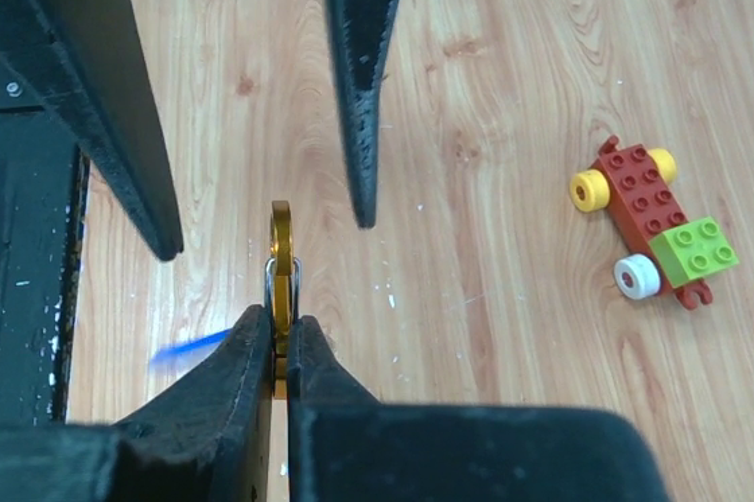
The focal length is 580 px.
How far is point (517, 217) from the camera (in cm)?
39.6
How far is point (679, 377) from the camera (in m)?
0.355
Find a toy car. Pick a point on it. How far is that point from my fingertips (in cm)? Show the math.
Where the fingertips would meet: pixel (282, 324), depth ~ 14.9 cm
Toy car: pixel (681, 251), depth ~ 33.4 cm
Forward = object depth - fingertip depth = 33.4 - 14.9 = 18.5 cm
Right of the fingertips ~ 22.5 cm
Down from the fingertips ~ -2.0 cm
Total distance = sqrt(forward**2 + right**2 + down**2) = sqrt(18.5**2 + 22.5**2 + (-2.0)**2) = 29.2 cm
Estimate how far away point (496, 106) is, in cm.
42.5
